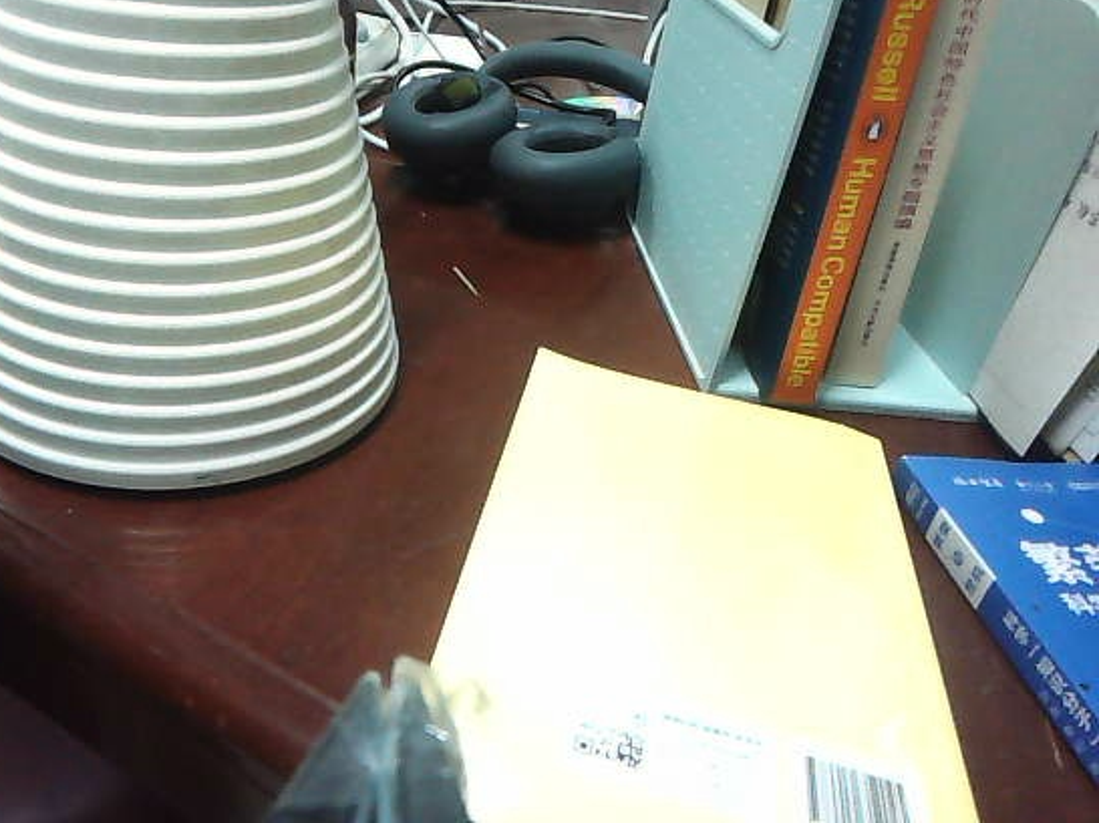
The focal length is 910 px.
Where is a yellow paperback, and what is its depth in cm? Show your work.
Position in the image: (697, 604)
Endpoints: (457, 586), (918, 586)
Size in the image = 918 - 457 = 461 px
Real size ≈ 14.5 cm
Depth = focal length * real size / size in the image = 910 * 14.5 / 461 = 28.6 cm
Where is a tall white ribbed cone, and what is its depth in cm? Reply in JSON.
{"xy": [164, 159], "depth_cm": 26.8}
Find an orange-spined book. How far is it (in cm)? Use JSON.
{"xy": [868, 139], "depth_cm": 32.7}
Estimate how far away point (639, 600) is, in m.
0.269
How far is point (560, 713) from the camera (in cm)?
23.3
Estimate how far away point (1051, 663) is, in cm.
26.6
